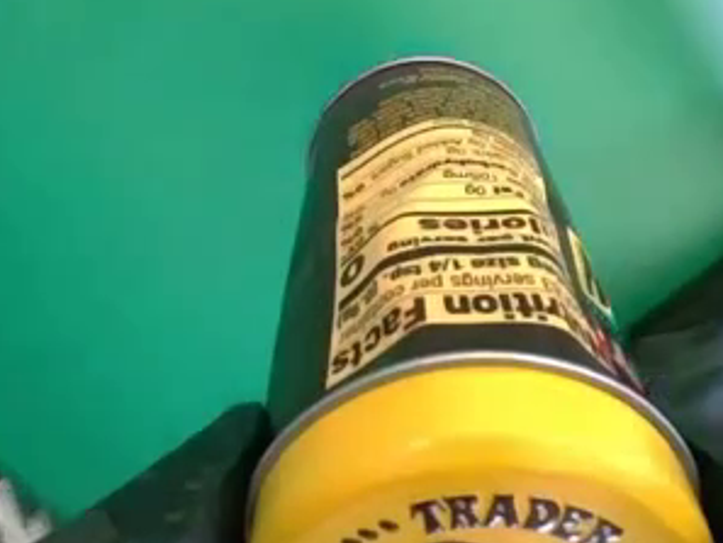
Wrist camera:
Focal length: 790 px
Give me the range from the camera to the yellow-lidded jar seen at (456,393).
Approximately 70 mm.
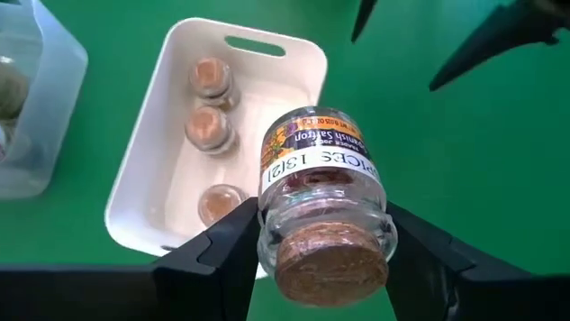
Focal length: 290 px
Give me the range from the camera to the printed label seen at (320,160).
Approximately 83 mm.
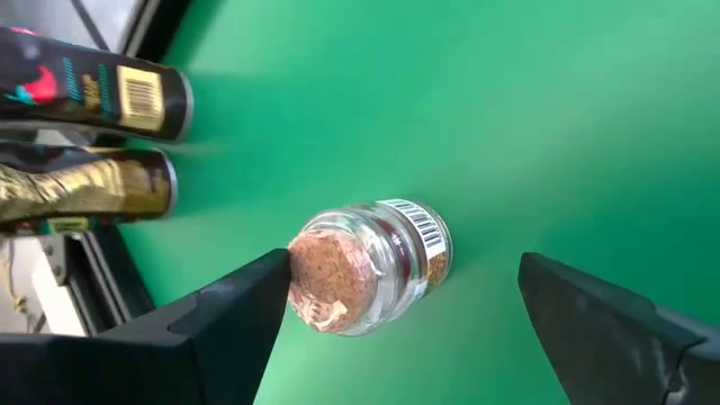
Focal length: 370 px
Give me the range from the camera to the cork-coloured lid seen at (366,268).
Approximately 100 mm.
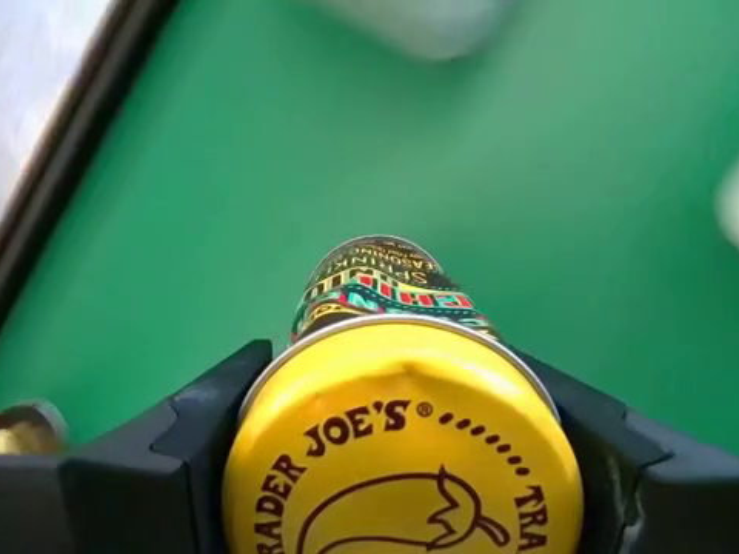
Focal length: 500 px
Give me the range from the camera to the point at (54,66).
Approximately 1101 mm.
